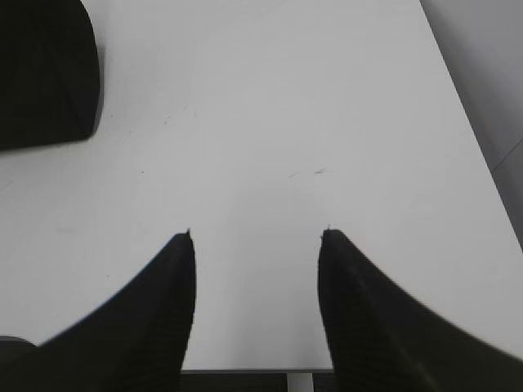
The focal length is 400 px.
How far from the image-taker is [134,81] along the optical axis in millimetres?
447

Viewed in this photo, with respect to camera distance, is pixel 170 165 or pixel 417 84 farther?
pixel 417 84

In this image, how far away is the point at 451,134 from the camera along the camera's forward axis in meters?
0.44

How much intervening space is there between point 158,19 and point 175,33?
0.03 metres

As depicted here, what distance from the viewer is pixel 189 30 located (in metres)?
0.49

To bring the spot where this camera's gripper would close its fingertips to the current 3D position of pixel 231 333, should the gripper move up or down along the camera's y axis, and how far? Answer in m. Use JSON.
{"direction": "down", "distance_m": 0.098}

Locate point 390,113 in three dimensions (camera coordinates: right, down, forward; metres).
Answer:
(0.143, -0.077, 0.452)

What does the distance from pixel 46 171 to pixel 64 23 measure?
5.38 inches

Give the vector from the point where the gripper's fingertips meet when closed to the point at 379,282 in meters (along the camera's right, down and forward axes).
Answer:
(0.027, -0.003, -0.031)

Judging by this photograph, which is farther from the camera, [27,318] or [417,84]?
[417,84]

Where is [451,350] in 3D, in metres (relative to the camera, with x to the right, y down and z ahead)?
(0.030, 0.027, 0.065)

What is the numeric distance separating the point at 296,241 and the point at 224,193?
83mm

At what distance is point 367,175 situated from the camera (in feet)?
1.34

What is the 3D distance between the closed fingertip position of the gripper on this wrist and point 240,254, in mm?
242

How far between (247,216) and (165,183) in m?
0.09

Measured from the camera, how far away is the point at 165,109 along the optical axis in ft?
1.41

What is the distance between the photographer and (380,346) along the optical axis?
7.2cm

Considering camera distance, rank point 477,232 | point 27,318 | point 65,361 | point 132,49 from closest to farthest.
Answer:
1. point 65,361
2. point 27,318
3. point 477,232
4. point 132,49

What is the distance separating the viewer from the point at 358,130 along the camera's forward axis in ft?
1.43

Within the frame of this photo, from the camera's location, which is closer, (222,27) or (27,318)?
(27,318)

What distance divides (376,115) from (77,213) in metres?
0.32

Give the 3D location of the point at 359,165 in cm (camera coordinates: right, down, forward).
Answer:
(9.9, -1.6, 41.5)

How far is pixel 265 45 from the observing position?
1.600ft

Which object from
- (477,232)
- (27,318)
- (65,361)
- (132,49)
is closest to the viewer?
(65,361)

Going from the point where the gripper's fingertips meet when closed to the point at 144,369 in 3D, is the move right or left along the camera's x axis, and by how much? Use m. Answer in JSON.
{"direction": "left", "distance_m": 0.019}

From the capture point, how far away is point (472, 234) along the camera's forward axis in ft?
1.26

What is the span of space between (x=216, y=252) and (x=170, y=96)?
7.33 inches
